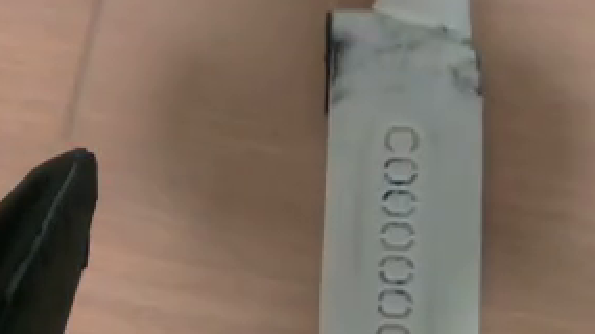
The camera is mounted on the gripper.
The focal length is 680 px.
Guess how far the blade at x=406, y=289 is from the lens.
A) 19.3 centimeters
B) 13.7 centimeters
A
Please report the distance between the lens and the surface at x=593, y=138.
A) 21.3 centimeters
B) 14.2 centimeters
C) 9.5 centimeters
A
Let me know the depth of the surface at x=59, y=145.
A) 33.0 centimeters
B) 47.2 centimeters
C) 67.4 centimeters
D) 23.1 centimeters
D
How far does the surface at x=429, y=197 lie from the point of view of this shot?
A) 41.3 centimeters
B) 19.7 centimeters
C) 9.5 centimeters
B
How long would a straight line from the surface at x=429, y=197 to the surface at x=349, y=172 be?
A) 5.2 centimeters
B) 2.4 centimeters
B
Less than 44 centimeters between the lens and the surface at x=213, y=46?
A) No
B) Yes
B
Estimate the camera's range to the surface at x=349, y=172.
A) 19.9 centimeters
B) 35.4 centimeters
A
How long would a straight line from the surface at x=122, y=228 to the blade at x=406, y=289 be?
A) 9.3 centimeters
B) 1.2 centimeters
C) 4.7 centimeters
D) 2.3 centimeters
A
